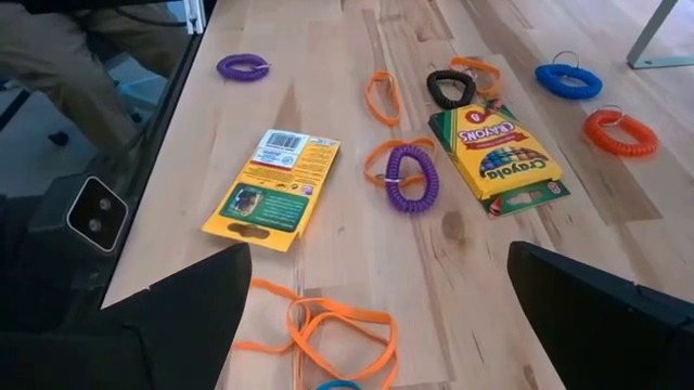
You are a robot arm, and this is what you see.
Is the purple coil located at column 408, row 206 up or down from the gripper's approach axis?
down

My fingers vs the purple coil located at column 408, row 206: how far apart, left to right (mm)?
right: 30 mm

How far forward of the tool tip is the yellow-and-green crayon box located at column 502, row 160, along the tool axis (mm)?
approx. 178 mm

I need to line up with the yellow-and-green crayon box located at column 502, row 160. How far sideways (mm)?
right: 109 mm

